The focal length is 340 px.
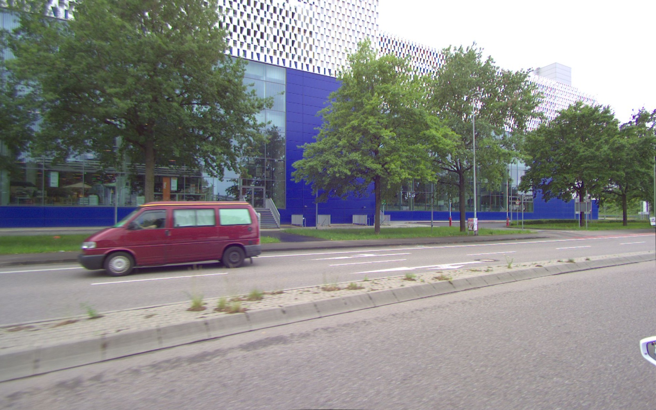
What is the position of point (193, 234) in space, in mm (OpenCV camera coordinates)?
(-3856, 733, 9453)

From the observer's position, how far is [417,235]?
2165 cm

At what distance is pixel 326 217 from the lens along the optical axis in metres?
36.4

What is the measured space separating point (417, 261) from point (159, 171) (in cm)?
2880

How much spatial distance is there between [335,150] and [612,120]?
1311 inches

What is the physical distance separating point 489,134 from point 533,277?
21.7 m

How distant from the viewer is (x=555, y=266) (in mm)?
8398

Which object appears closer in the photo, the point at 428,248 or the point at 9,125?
the point at 428,248

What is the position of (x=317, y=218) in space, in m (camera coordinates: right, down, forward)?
(-1.43, 1.24, 38.55)

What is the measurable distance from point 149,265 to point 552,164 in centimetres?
4716

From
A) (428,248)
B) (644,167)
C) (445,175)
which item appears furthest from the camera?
(644,167)

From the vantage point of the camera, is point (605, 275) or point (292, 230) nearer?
point (605, 275)

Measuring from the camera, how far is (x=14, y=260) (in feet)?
37.3

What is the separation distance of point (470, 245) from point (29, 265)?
16.5 metres

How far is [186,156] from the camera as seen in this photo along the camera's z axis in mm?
19647

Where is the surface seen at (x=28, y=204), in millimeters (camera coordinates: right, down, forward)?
(-24398, -222, 27155)

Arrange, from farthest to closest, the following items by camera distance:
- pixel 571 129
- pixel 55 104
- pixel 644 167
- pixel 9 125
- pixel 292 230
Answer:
pixel 571 129 → pixel 644 167 → pixel 292 230 → pixel 9 125 → pixel 55 104

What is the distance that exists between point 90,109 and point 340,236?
45.9 ft

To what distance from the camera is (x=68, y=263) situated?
10543mm

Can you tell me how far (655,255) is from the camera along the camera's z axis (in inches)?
444

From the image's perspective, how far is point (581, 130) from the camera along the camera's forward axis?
125ft

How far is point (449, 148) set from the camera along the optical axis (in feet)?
77.5

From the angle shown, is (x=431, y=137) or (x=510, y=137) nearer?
(x=431, y=137)
